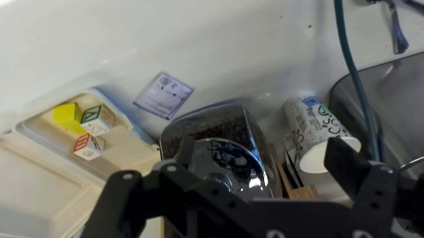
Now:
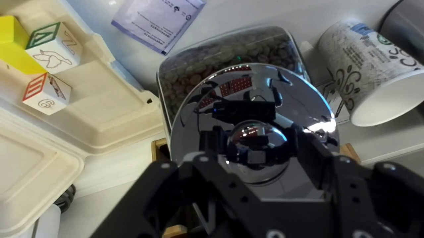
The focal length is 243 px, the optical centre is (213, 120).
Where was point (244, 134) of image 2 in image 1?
hidden
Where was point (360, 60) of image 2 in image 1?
[304, 126]
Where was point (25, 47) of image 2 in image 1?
[80, 122]
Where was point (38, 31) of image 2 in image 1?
[88, 110]
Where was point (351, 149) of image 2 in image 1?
[314, 190]
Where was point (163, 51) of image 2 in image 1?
[167, 117]
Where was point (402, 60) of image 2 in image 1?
[330, 128]
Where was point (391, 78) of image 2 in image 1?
[319, 142]
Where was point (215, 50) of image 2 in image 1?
[196, 124]
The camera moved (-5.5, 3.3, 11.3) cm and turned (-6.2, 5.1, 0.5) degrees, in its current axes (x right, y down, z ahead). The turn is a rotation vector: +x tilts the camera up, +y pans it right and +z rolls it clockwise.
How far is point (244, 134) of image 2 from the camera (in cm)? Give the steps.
Match in image 1: hidden, so can't triangulate
Depth ≈ 16.4 cm
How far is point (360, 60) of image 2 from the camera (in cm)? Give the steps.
Match in image 1: (304, 126)
Lens distortion: small
Corrected for the turn = (304, 126) rotated by (6.2, -5.1, -0.5) degrees = (280, 99)
Shift in x = 280 - 360 = -80 px
Pixels from centre = 280 - 213 = 67 px
Depth = (focal length * move right - pixels from centre * move ahead) / shift = (243 * (-5.5) - 67 * 11.3) / (-80) = (-1336.5 - 757.1) / (-80) = -2093.6 / (-80) = 26.2 cm
